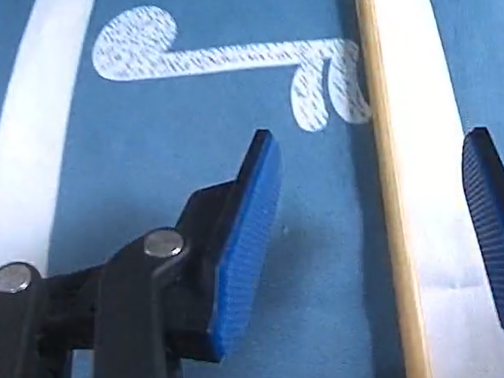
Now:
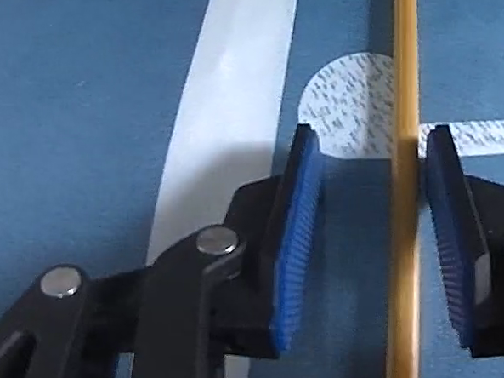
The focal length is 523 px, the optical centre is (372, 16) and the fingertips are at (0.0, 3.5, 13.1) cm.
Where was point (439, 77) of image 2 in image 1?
[196, 18]
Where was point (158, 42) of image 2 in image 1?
[7, 16]
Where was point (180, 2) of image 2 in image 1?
out of view
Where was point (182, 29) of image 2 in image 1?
[22, 6]
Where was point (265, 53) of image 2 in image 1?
[75, 14]
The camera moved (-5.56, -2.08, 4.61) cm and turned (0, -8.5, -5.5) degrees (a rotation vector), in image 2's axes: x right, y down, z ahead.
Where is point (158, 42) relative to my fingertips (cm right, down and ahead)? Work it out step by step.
Same point in image 1: (7, 16)
Lens distortion: too large to triangulate
Estimated depth ≈ 14.9 cm
Right of the camera ≈ -6.5 cm
Down from the camera ≈ 0.8 cm
Offset = (right, down, depth) - fingertips = (-6.5, 0.8, 14.9) - (0.0, 3.5, 13.1) = (-6.5, -2.7, 1.8) cm
Would closing now pinch that exact spot? no
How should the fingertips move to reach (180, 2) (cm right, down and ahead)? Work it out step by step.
Same point in image 1: out of view, so can't triangulate
Estimated depth ≈ 15.9 cm
Right of the camera ≈ -6.1 cm
Down from the camera ≈ -0.5 cm
Offset = (right, down, depth) - fingertips = (-6.1, -0.5, 15.9) - (0.0, 3.5, 13.1) = (-6.1, -4.0, 2.8) cm
Would closing now pinch that exact spot? no
